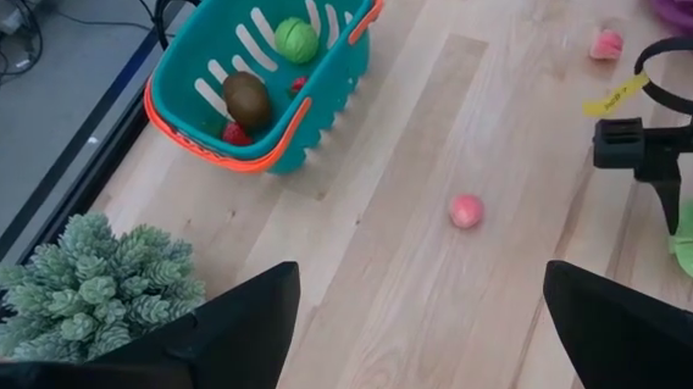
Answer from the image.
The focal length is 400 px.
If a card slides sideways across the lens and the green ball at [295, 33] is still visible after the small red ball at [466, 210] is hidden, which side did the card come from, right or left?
right
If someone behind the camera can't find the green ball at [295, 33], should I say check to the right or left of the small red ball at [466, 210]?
left
